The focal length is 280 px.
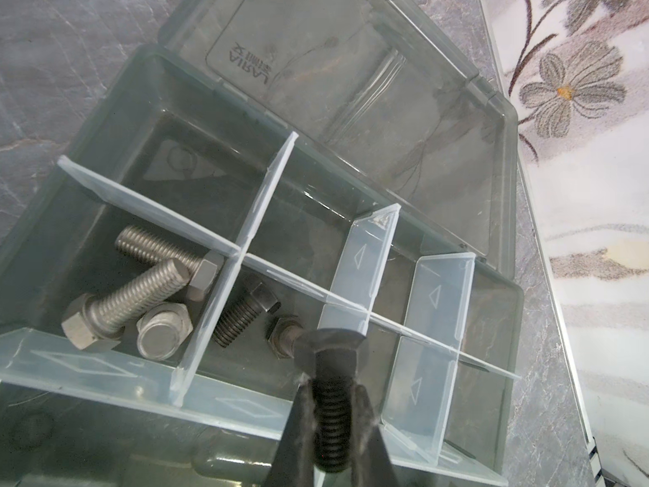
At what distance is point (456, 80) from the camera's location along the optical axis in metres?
0.289

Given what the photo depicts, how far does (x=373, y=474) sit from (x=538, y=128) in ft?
1.565

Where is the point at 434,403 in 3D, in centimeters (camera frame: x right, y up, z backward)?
(6.9, -9.3, -17.4)

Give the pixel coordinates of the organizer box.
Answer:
(130, 100)

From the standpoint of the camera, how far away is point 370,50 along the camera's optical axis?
243 mm

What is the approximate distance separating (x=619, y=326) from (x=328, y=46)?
474 millimetres

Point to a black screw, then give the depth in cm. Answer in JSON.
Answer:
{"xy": [329, 352], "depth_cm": 8.9}

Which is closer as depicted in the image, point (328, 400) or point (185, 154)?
point (328, 400)

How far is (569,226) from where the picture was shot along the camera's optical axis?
37.7 cm

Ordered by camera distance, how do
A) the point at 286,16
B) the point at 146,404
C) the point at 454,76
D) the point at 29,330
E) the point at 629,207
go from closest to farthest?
the point at 146,404
the point at 29,330
the point at 286,16
the point at 454,76
the point at 629,207

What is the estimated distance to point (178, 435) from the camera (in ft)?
0.512

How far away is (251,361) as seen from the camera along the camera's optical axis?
17.4cm

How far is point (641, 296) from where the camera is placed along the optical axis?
32.9cm

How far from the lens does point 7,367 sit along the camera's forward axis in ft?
0.308

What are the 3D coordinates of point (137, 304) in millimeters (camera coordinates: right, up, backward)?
(-86, -26, -131)

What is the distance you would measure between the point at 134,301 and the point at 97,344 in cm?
2.4

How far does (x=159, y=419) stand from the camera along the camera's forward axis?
6.02 inches

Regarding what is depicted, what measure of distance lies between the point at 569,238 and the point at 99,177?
0.506 metres

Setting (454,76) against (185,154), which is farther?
(454,76)
